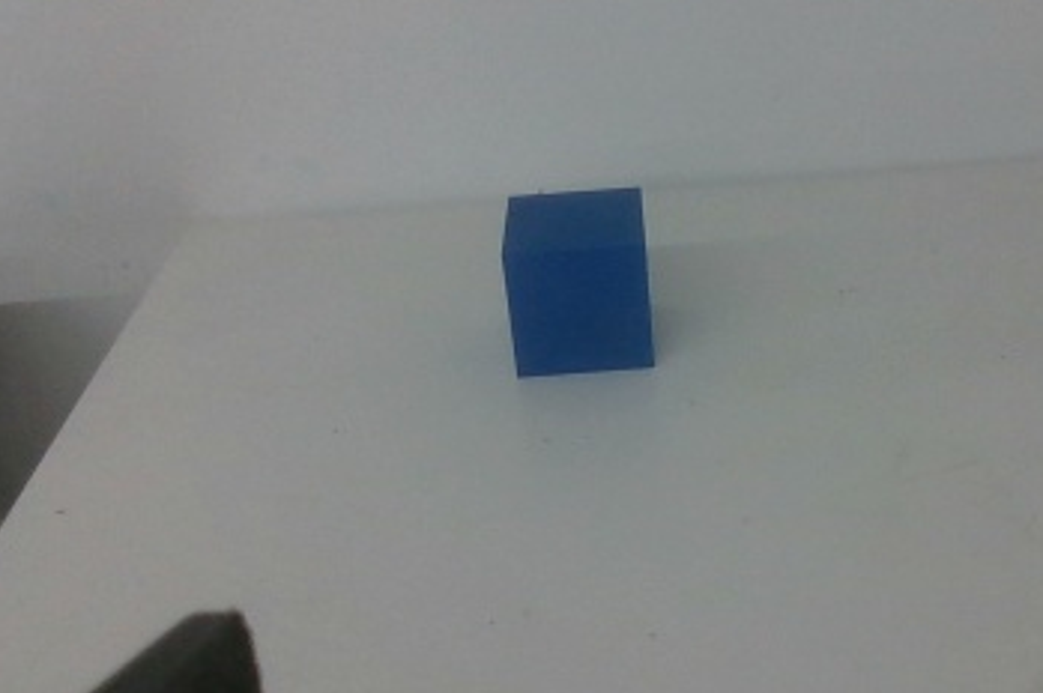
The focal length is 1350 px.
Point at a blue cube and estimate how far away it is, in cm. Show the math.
Position in the image: (572, 231)
Endpoints: (569, 195), (583, 371)
Size in pixels = √((583 − 569)² + (371 − 195)²) = 177 px
True size ≈ 6.9 cm
Depth = focal length × true size / size in pixels = 1350 × 6.9 / 177 = 52.6 cm
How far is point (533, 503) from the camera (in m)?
0.426
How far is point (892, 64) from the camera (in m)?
0.614
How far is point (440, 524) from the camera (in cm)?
42.0
